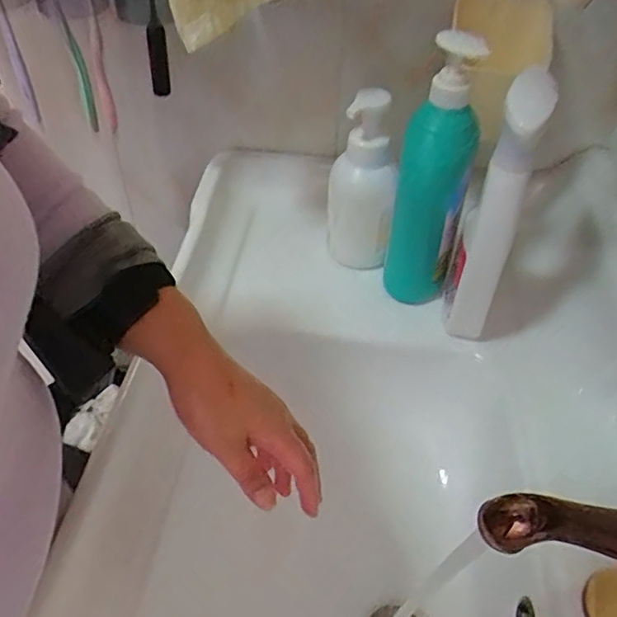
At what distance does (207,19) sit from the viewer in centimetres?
51.5

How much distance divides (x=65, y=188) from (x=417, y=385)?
388 millimetres

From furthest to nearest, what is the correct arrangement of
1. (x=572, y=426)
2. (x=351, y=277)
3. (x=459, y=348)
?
1. (x=351, y=277)
2. (x=459, y=348)
3. (x=572, y=426)

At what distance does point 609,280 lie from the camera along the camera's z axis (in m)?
0.56

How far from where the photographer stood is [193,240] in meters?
0.71

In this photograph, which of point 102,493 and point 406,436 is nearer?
point 102,493

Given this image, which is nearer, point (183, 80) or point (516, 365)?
point (516, 365)

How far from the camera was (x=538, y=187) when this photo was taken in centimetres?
62.6

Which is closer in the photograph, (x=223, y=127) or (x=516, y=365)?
(x=516, y=365)

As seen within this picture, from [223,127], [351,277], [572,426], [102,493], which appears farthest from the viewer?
[223,127]

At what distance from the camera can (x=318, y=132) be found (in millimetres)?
742

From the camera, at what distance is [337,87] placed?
717mm

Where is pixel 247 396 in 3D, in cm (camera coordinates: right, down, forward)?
(-4.0, 5.8, 37.9)

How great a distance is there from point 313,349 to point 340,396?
0.07 m

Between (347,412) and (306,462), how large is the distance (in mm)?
242

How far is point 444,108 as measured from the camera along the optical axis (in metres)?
0.51

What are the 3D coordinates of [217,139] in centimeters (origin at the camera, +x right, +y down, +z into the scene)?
(-12.1, -22.5, 76.6)

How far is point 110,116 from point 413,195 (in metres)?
0.36

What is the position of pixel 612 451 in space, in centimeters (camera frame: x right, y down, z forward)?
(26.5, 12.5, 50.2)

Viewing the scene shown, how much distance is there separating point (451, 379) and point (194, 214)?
0.37 m

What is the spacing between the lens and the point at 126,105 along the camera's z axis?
0.67m

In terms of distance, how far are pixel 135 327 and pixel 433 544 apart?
368mm

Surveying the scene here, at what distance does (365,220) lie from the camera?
0.63 m
